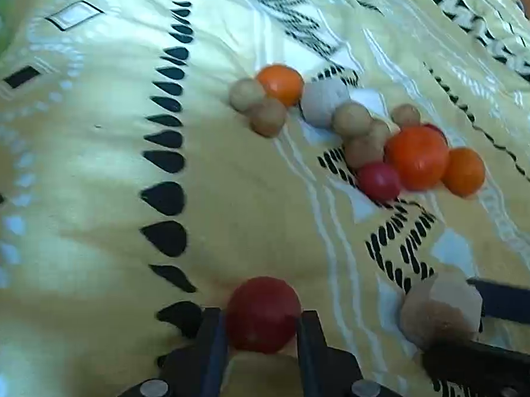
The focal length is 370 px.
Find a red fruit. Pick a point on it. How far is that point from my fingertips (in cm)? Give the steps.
Where the fingertips would meet: pixel (264, 323), depth ≈ 13.1 cm
Red fruit: pixel (265, 309), depth ≈ 11.4 cm
Forward = object depth - fingertip depth = 11.4 - 13.1 = -1.7 cm
Right of the fingertips ≈ 0.0 cm
Down from the fingertips ≈ -0.9 cm
Straight-line distance = √(forward² + right² + down²) = √((-1.7)² + 0.0² + (-0.9)²) = 1.9 cm
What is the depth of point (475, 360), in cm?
10.2
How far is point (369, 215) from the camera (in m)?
0.185
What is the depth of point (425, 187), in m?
0.218
